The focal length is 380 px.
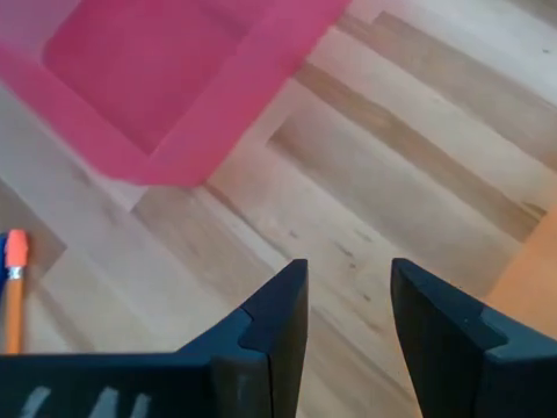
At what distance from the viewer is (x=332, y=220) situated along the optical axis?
222 mm

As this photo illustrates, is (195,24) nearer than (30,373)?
No

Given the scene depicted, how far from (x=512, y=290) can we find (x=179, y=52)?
257 mm

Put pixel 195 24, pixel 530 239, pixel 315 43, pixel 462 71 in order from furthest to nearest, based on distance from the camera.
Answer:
pixel 195 24, pixel 315 43, pixel 462 71, pixel 530 239

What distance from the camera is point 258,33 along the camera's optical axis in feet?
0.603

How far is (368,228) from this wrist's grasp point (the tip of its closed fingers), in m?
0.113

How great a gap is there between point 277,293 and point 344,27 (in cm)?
21.2

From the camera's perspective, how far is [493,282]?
0.638 ft

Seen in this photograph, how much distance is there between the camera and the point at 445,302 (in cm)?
7.4

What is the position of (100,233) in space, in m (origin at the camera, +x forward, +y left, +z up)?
(0.259, 0.116, -0.016)

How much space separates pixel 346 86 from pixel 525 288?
15.6 cm

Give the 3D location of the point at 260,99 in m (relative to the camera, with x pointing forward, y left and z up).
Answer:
(0.232, 0.010, 0.067)

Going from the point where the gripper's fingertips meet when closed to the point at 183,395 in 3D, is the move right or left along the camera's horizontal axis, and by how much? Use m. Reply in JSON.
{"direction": "left", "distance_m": 0.031}

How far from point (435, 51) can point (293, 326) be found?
0.691 feet

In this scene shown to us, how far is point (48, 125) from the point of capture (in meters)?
0.284

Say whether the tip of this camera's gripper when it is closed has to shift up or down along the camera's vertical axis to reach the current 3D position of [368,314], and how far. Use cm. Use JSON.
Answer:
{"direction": "down", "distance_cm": 4.1}

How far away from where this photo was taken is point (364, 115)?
8.93 inches

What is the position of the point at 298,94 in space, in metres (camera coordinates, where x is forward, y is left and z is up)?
(0.240, -0.014, 0.073)

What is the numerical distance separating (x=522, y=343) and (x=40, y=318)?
28.5 centimetres

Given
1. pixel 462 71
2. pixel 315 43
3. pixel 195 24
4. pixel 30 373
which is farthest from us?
pixel 195 24

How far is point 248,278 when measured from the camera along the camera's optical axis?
23.0 cm

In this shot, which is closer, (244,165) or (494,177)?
(494,177)

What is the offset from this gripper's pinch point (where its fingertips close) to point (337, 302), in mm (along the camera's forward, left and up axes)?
(107, -12, -35)

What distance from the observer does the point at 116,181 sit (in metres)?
0.263

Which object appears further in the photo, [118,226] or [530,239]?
[118,226]

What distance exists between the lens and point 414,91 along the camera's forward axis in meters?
0.221

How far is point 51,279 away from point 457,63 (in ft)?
0.963
